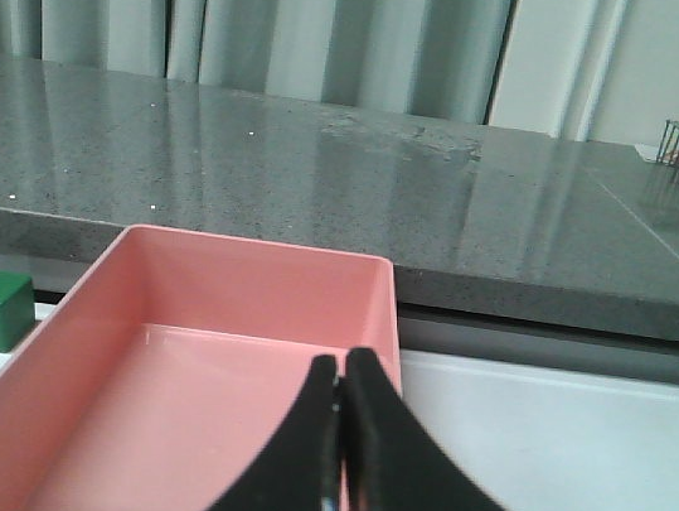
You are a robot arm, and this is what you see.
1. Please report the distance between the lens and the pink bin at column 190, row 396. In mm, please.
The depth is 513 millimetres.
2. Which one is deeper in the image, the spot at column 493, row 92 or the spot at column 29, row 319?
the spot at column 493, row 92
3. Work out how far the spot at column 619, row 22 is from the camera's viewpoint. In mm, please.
Somewhere near 1043 millimetres.
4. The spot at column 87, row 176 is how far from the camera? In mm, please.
673 millimetres or so.
